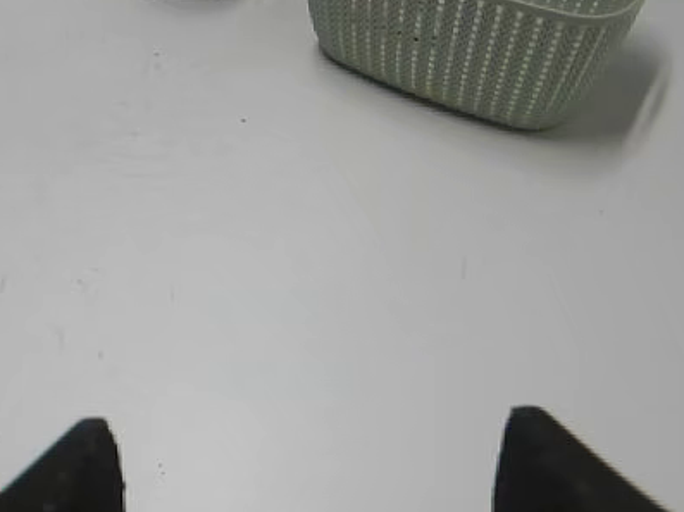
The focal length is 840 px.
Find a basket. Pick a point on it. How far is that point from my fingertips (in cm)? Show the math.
Where the fingertips would meet: at (314, 480), depth ≈ 12.1 cm
Basket: at (483, 9), depth ≈ 45.7 cm
Ahead = object depth - fingertip depth = 45.7 - 12.1 = 33.6 cm
Right of the fingertips ≈ 8.8 cm
Down from the fingertips ≈ -18.3 cm
Distance = √(ahead² + right² + down²) = √(33.6² + 8.8² + (-18.3)²) = 39.3 cm
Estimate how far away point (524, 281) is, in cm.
44.5
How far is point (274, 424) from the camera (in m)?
0.385
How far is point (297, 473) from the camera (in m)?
0.370
